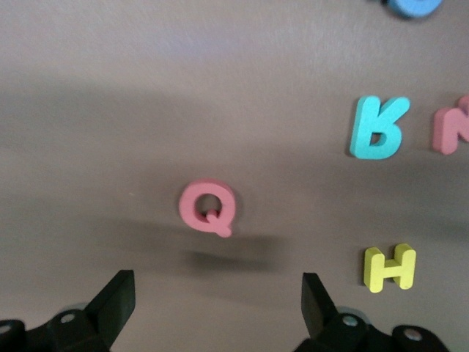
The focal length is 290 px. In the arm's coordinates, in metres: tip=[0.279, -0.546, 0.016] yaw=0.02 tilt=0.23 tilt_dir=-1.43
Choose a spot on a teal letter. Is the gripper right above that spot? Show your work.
Teal letter: at (375, 119)
Going straight down, the gripper lands at: (220, 262)
Offset right in the image ≈ 0.087 m
Offset up in the image ≈ 0.092 m
Image right, in the arm's axes = (cos(yaw), sin(yaw)) = (cos(0.02), sin(0.02)) = (1.000, 0.020)
Image up, in the arm's axes = (-sin(yaw), cos(yaw)) = (-0.020, 1.000)
Move = offset right × image right + offset up × image up = 0.087 × (1.000, 0.020) + 0.092 × (-0.020, 1.000) = (0.085, 0.094) m
New position = tip + move = (0.279, -0.546) + (0.085, 0.094) = (0.364, -0.452) m
Distance to move = √(0.085² + 0.094²) = 0.127 m
Lined up (within 0.02 m)? 0.127 ≥ 0.02, so no
